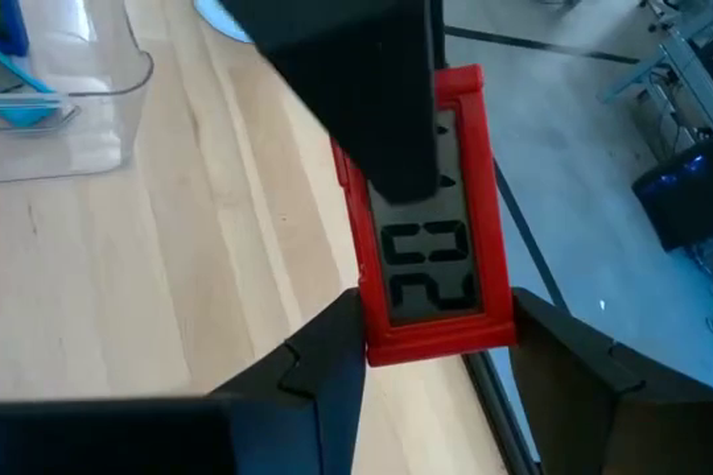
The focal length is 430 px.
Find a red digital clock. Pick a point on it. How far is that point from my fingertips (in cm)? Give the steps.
Where the fingertips would meet: at (442, 308), depth ≈ 10.9 cm
Red digital clock: at (431, 252), depth ≈ 9.6 cm
Forward = object depth - fingertip depth = 9.6 - 10.9 = -1.3 cm
Right of the fingertips ≈ -0.4 cm
Down from the fingertips ≈ -1.5 cm
Straight-line distance = √(forward² + right² + down²) = √((-1.3)² + (-0.4)² + (-1.5)²) = 2.0 cm
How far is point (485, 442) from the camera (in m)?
0.406
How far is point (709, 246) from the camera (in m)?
2.543
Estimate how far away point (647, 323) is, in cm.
209.2
